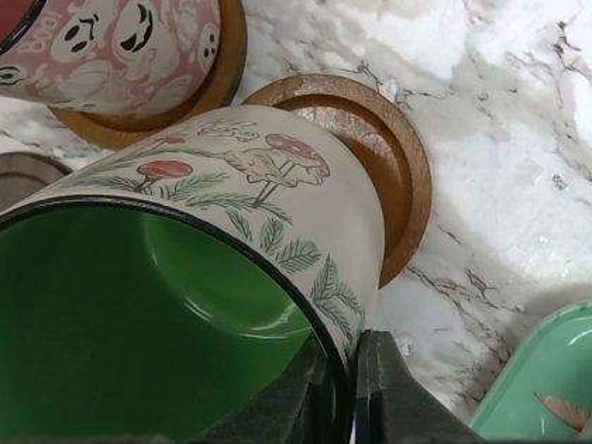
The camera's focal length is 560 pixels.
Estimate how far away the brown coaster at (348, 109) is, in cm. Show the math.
Actual size: about 9.3 cm
Edges: (300, 76), (420, 238)
Size in the image = sqrt((420 - 300)^2 + (238 - 76)^2) = 202 px
Distance from the camera = focal length * actual size / size in the image = 560 * 9.3 / 202 = 25.8 cm
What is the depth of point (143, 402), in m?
0.182
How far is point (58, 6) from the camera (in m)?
0.151
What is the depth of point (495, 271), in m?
0.271
